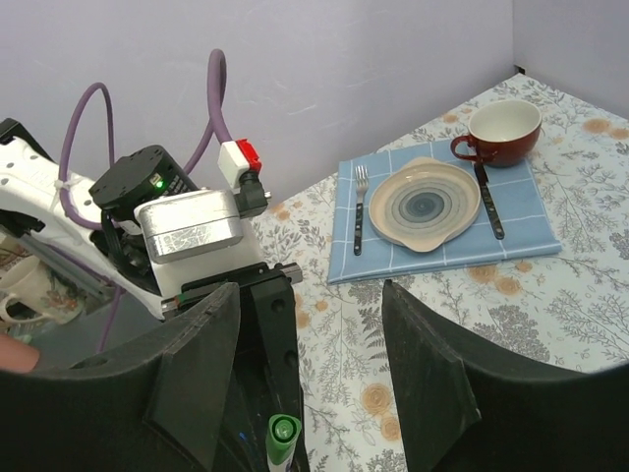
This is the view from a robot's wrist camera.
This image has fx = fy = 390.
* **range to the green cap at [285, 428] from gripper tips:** 5.2 cm
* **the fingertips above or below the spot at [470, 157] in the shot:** below
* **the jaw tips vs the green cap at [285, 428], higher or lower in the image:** higher
